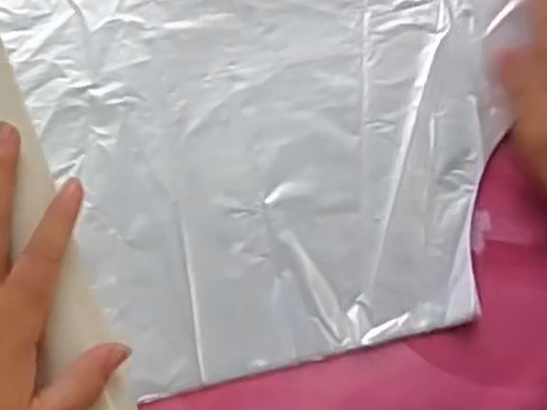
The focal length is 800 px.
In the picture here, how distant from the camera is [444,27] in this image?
1.445 ft

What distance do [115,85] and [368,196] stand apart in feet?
0.462

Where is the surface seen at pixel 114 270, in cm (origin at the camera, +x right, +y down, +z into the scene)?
(-8.0, 3.3, 39.7)

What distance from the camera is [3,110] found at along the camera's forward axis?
0.366 m

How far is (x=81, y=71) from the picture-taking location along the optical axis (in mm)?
404

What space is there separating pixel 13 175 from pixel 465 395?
9.63 inches

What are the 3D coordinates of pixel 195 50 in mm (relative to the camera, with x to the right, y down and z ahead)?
(-41, -80, 418)

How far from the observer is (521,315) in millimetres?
429

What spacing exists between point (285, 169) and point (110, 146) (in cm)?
9.1

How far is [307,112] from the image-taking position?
16.68 inches

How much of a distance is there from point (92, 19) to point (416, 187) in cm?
18.7

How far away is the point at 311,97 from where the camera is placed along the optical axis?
1.393 feet

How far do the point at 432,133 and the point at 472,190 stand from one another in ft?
0.115

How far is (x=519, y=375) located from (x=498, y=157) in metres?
0.110

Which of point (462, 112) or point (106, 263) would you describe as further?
point (462, 112)

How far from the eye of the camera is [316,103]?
0.424m

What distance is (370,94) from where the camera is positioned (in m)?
0.430

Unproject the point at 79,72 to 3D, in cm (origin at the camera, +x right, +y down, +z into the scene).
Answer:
(-9.9, -6.8, 40.4)

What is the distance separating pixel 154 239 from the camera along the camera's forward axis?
0.397 m
